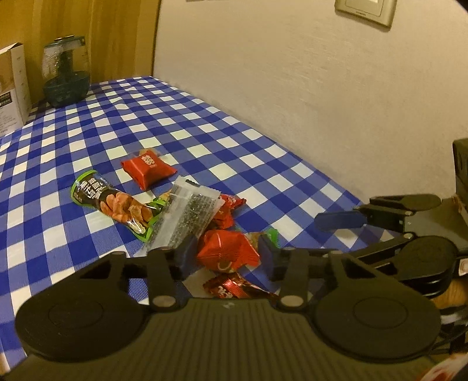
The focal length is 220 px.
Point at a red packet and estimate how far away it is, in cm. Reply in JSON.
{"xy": [145, 168], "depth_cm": 22.9}
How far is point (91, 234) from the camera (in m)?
0.182
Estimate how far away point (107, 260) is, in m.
0.080
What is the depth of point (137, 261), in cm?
8.7
